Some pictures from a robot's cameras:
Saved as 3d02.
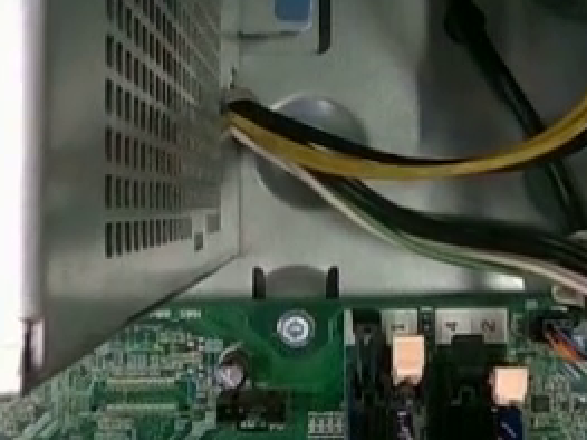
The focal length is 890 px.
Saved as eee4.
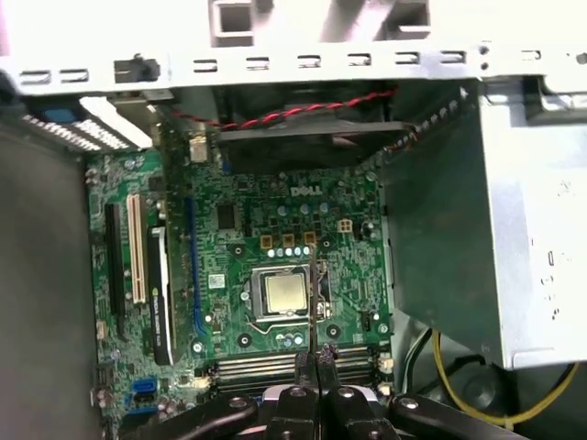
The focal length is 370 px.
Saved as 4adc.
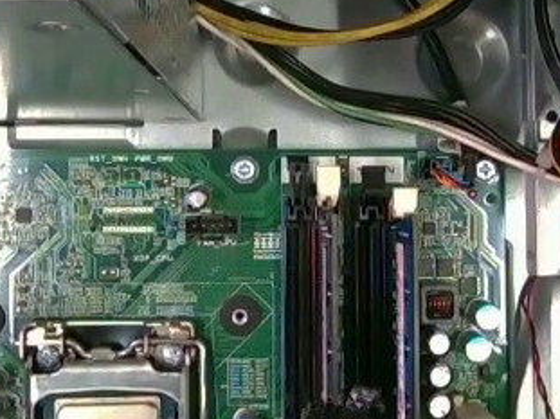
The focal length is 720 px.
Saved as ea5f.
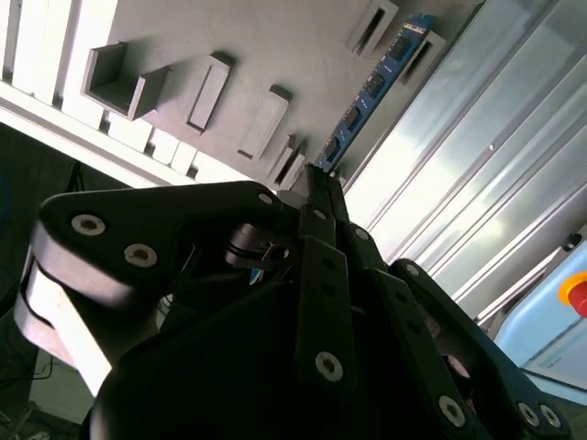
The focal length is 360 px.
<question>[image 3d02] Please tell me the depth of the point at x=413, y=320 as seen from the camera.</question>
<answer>19.9 centimeters</answer>
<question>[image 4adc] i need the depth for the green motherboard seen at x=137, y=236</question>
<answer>21.4 centimeters</answer>
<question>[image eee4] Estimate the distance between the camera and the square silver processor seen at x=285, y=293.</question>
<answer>30.4 centimeters</answer>
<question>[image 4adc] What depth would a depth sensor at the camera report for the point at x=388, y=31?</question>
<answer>17.6 centimeters</answer>
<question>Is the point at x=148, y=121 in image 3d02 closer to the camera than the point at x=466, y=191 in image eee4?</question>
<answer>Yes</answer>
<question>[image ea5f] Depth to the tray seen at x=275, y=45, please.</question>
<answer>25.0 centimeters</answer>
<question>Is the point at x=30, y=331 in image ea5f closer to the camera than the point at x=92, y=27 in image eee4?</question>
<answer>Yes</answer>
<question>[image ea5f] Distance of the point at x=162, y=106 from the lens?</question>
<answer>27.9 centimeters</answer>
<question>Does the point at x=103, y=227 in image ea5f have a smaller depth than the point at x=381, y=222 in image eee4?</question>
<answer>Yes</answer>
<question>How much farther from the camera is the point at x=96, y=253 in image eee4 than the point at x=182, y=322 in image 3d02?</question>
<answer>9.6 centimeters</answer>
